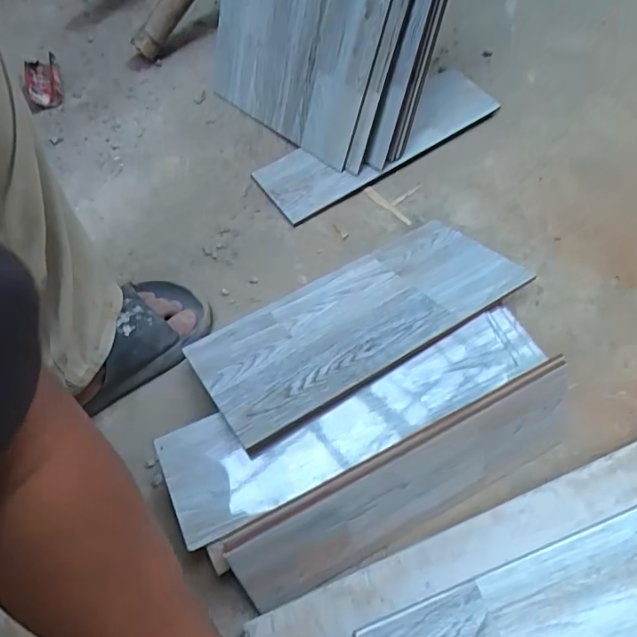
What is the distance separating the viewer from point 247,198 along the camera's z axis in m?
0.77

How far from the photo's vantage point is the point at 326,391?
1.797ft

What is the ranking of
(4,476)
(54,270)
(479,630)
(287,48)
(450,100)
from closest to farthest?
1. (4,476)
2. (479,630)
3. (54,270)
4. (287,48)
5. (450,100)

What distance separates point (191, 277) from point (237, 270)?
0.06 metres

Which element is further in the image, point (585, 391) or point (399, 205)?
point (399, 205)

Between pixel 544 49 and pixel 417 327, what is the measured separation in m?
0.71

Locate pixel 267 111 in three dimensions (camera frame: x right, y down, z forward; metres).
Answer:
(-0.081, -0.327, 0.829)

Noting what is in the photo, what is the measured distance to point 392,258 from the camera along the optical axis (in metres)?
0.70

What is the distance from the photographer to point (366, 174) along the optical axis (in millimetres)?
788

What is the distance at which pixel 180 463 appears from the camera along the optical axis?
536mm

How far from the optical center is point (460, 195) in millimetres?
804

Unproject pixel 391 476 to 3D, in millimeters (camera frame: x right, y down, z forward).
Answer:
(73, 158, 523)

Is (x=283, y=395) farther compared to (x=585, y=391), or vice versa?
(x=585, y=391)

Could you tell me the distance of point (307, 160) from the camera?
797 mm

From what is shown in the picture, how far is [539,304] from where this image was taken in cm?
71.3

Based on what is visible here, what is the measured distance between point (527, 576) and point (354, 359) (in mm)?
264

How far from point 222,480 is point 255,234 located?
0.36 m

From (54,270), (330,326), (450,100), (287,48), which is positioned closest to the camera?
(54,270)

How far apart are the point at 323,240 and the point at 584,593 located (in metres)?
0.51

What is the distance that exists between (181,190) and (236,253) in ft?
0.45

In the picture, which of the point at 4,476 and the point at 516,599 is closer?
the point at 4,476

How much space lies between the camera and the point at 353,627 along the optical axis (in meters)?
0.47

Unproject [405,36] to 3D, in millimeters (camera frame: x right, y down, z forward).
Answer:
(110, -357, 664)
